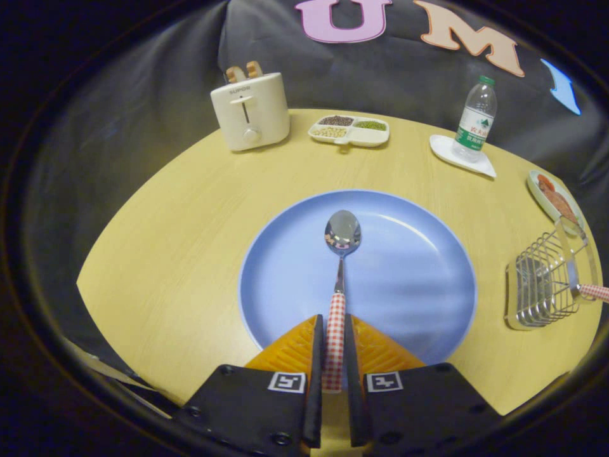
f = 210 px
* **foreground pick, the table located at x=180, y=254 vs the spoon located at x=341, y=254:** the spoon
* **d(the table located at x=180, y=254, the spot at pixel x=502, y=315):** 15.3 inches
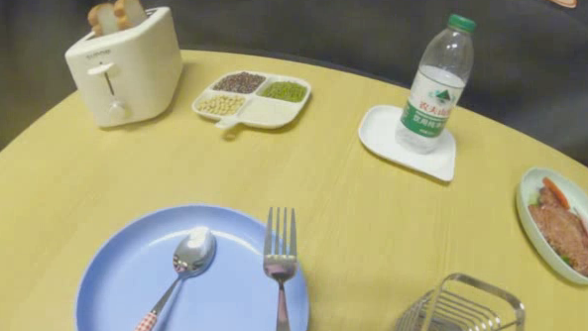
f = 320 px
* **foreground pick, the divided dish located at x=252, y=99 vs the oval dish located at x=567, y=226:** the oval dish
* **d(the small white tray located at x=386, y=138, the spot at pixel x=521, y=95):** 14.1 inches
